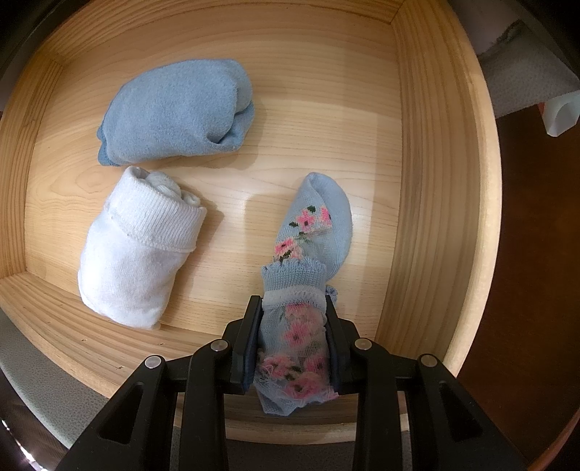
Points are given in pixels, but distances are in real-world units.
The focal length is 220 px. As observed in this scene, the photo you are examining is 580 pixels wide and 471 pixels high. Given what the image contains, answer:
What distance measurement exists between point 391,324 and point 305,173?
106mm

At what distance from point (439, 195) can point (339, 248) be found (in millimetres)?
61

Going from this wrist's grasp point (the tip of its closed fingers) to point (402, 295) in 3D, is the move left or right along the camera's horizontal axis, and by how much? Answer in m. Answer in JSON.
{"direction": "right", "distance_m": 0.065}

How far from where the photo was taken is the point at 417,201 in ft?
0.346

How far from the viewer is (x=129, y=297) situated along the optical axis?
9.3 centimetres

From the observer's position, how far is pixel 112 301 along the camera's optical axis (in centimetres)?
8.9

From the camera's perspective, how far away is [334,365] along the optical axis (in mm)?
70

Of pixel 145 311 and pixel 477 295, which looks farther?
pixel 145 311

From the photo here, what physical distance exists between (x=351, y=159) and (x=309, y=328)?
96 mm

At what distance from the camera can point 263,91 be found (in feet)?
0.372

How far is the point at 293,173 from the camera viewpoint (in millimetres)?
122

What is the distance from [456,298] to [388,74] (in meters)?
0.149

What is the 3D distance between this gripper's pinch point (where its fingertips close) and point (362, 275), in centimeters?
4.8

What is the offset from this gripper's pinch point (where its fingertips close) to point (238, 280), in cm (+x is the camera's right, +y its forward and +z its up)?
(-3.1, 0.0, 1.6)

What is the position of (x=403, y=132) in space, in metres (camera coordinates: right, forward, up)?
(0.074, 0.117, 0.073)

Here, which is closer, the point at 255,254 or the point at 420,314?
the point at 420,314

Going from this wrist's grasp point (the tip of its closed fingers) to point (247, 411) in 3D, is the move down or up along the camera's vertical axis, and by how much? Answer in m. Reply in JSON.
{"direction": "down", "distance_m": 0.042}

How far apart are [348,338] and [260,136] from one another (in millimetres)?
113

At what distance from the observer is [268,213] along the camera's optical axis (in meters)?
0.124

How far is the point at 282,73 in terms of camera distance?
0.112 m

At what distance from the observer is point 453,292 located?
0.239 ft

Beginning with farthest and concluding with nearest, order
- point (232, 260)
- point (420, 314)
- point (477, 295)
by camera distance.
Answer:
1. point (232, 260)
2. point (420, 314)
3. point (477, 295)

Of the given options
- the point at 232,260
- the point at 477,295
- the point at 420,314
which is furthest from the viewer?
the point at 232,260

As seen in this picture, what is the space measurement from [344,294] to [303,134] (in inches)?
3.90

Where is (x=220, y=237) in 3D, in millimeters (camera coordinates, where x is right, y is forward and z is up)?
(-40, 126, 5)

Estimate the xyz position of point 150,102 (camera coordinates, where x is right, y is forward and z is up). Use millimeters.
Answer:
(-68, 77, 70)
